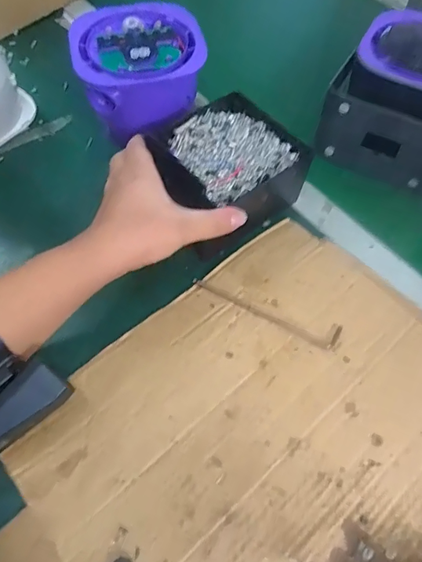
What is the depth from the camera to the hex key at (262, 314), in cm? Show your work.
Opposite edges: (195, 283), (342, 332)
True size parallel to the image plane ≈ 14.3 cm
Size in pixels = sqrt((342 - 195)^2 + (332 - 283)^2) = 155 px
Focal length ≈ 420 px
Distance from the camera = focal length * true size / size in pixels = 420 * 14.3 / 155 = 38.7 cm
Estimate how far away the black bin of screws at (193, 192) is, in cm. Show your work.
Opposite edges: (172, 199), (294, 136)
True size parallel to the image plane ≈ 14.3 cm
Size in pixels = sqrt((294 - 172)^2 + (199 - 136)^2) = 137 px
Distance from the camera = focal length * true size / size in pixels = 420 * 14.3 / 137 = 43.8 cm
